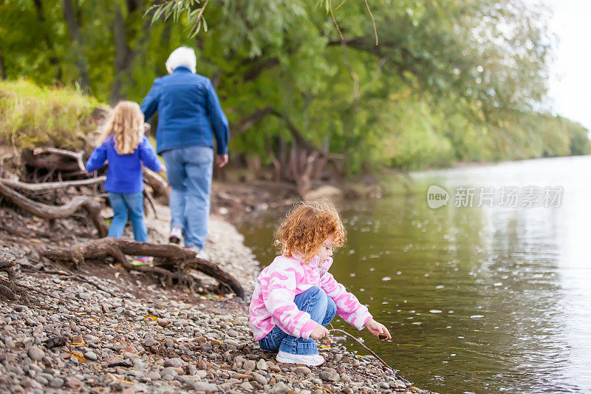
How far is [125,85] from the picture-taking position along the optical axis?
15430 millimetres

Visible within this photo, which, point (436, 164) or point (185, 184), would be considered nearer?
point (185, 184)

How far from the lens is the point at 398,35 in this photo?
16531 mm

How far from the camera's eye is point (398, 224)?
1302cm

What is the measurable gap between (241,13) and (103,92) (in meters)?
8.03

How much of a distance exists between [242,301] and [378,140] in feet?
64.6

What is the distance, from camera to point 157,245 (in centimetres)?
558

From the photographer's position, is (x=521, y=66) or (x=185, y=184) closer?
(x=185, y=184)

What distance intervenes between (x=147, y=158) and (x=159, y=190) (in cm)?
263

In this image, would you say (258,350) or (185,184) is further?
(185,184)

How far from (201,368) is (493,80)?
47.0ft

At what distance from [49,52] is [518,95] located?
14.2m

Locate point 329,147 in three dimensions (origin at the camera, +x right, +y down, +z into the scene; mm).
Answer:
(1393, -2052, 26391)

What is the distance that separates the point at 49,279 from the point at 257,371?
6.95 ft

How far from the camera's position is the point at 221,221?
1286 cm

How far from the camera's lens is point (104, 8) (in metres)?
15.8

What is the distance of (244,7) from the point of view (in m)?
13.1

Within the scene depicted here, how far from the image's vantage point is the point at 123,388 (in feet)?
9.68

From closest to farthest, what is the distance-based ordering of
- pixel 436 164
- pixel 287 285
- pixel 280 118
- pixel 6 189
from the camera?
pixel 287 285, pixel 6 189, pixel 280 118, pixel 436 164

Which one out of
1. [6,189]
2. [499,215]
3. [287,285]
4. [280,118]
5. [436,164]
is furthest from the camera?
[436,164]

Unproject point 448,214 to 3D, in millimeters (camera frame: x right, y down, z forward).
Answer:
(3704, 431, 15461)

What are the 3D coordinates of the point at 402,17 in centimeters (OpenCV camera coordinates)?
(274, -457, 1620)

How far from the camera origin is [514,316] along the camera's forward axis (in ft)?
16.7
